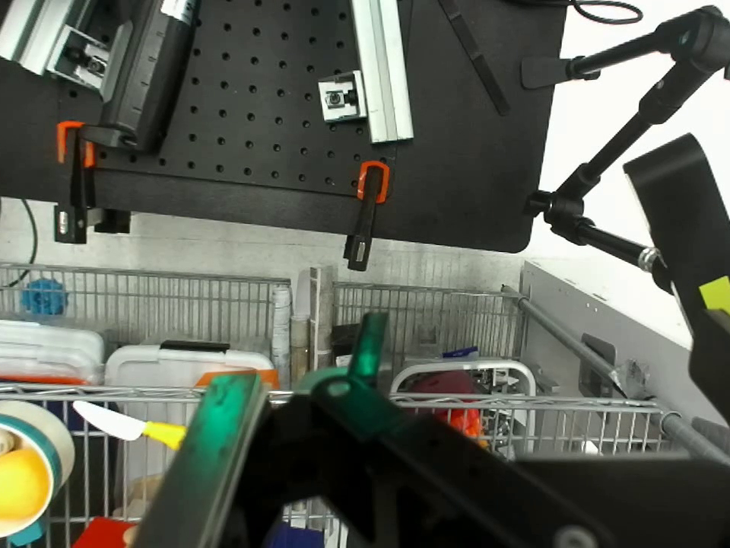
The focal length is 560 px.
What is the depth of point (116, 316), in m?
1.233
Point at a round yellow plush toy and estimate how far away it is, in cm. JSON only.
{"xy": [14, 484], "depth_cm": 54.4}
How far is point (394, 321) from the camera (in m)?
1.277
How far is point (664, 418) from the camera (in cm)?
69.9
